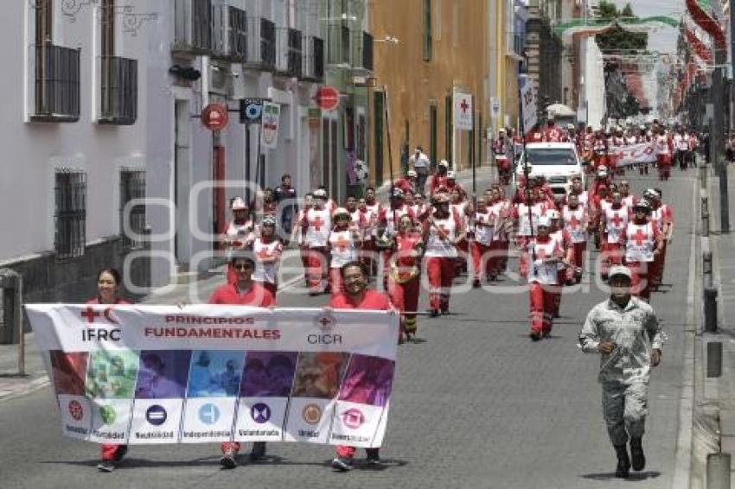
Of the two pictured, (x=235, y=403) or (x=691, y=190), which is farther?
(x=691, y=190)

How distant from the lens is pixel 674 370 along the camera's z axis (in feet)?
69.6

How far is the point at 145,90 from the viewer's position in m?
31.6

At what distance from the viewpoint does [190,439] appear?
14.1 m

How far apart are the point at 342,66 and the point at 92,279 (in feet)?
72.9

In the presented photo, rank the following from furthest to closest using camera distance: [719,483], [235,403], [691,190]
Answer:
[691,190], [235,403], [719,483]

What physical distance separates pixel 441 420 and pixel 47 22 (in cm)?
1125

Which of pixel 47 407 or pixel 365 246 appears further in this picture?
pixel 365 246

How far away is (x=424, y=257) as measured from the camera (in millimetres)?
27328

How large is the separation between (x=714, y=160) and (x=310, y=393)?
4125cm

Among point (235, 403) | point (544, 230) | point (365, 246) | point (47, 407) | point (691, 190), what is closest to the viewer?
point (235, 403)

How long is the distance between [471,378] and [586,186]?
3046cm

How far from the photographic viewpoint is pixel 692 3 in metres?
27.9

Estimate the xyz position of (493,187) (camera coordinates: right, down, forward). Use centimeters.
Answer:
(226, -103, 3475)

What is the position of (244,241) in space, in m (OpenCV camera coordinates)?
(-1.71, -0.04, 26.88)

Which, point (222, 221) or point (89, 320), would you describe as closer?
point (89, 320)

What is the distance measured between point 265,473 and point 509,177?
46.4 meters

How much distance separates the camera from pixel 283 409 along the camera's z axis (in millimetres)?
14141

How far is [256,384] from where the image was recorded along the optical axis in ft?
46.5

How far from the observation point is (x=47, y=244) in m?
26.0

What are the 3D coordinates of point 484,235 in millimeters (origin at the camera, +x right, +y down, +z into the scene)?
(1965, -152, 32500)

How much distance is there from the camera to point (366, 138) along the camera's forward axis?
179 feet

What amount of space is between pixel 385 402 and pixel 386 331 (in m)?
0.51
